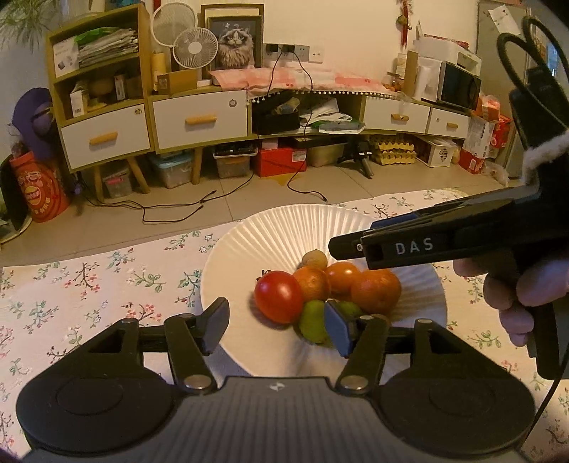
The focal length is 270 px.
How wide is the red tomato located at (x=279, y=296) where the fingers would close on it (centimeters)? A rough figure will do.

4 centimeters

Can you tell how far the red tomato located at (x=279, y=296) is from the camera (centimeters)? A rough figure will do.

19 centimeters

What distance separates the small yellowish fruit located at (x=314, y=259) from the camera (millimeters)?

238 millimeters

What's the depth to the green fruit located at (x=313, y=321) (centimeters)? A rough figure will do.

19 centimeters

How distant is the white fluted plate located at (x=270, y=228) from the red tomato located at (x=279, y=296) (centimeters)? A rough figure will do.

10 centimeters

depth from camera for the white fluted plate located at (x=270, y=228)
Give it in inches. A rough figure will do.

10 inches

